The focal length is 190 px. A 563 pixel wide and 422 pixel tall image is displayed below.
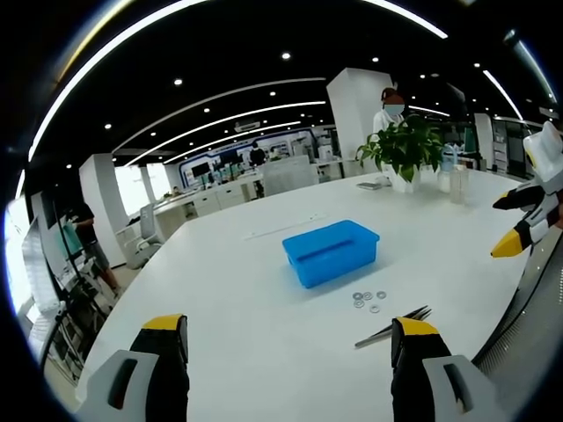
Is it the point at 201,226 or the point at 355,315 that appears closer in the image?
the point at 355,315

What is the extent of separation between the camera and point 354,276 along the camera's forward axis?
320mm

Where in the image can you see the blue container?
(332, 251)

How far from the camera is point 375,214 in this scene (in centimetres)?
55.5

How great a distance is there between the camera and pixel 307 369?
6.96 inches

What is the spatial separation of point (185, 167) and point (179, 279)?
223.95 inches

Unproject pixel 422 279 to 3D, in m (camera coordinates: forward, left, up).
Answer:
(0.258, -0.228, -0.087)

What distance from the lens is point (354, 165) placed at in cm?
293.4

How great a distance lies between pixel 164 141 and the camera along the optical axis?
3.831m

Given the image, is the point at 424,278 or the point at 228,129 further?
the point at 228,129

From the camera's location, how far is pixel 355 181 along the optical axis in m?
1.053

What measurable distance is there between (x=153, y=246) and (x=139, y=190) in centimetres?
314.5

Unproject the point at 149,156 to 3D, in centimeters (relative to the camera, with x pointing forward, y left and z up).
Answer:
(394.4, 415.7, 214.5)

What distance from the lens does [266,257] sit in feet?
1.497

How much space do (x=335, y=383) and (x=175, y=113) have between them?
15.412 feet

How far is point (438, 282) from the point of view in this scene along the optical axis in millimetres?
235

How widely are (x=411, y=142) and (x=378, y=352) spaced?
697mm

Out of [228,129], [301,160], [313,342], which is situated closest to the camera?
[313,342]
